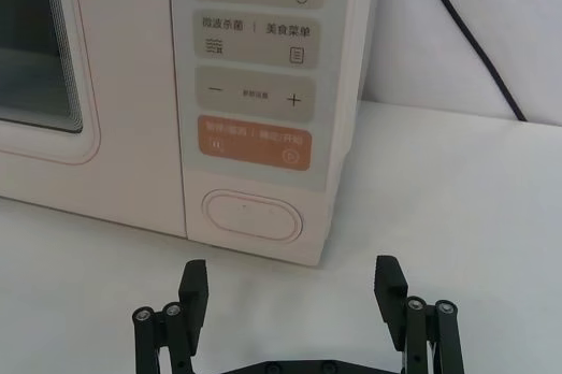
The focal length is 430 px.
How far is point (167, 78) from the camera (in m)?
0.208
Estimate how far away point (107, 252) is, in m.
0.263
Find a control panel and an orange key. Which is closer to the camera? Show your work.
Control panel: pixel (257, 31), depth ≈ 18.5 cm
Orange key: pixel (257, 148), depth ≈ 21.1 cm
Depths: 18.5 < 21.1
Answer: control panel
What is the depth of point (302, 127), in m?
0.200
